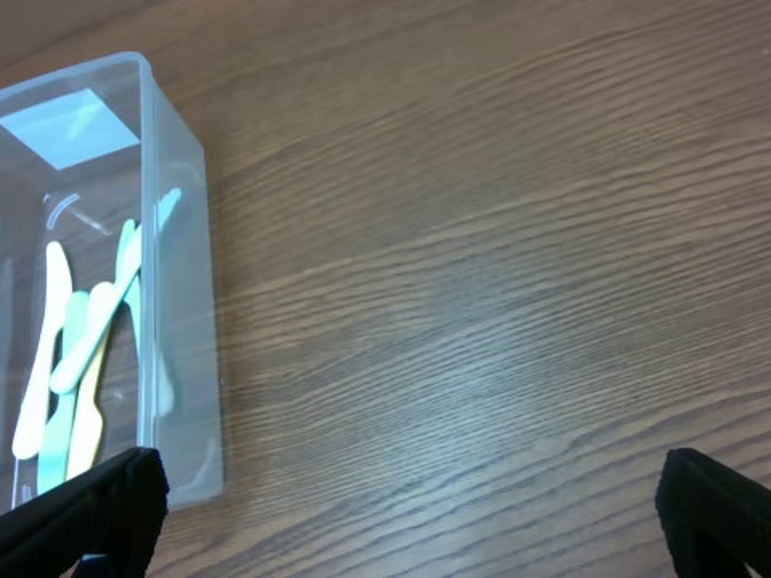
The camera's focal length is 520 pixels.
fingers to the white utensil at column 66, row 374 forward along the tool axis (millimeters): 248
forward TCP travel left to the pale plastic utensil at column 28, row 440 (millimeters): 219
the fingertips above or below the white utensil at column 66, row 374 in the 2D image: below
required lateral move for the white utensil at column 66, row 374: left
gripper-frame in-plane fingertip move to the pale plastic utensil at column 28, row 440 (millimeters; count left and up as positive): (+273, -185)
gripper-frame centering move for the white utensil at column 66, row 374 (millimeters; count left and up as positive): (+251, -147)
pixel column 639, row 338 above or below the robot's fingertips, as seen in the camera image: above
